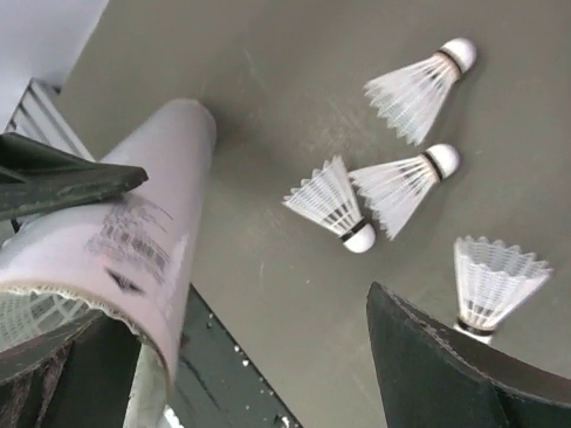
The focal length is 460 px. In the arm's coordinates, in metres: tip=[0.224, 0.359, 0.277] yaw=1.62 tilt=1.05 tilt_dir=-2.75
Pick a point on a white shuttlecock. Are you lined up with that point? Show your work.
White shuttlecock: at (323, 199)
Where the gripper would land, going straight down: (419, 282)
Offset right in the picture ≈ -0.064 m
Offset up in the picture ≈ 0.065 m
Picture right, in the arm's axes = (cos(yaw), sin(yaw)) = (cos(1.62), sin(1.62)) = (-0.049, 0.999)
Picture up, in the arm's axes = (-sin(yaw), cos(yaw)) = (-0.999, -0.049)
Move = offset right * picture right + offset up * picture up = -0.064 * (-0.049, 0.999) + 0.065 * (-0.999, -0.049) = (-0.062, -0.067) m
Target = tip + move = (0.224, 0.359) + (-0.062, -0.067) = (0.162, 0.292) m
Distance to move = sqrt((-0.062)^2 + (-0.067)^2) = 0.091 m
Lined up (within 0.02 m)? 0.091 >= 0.02, so no
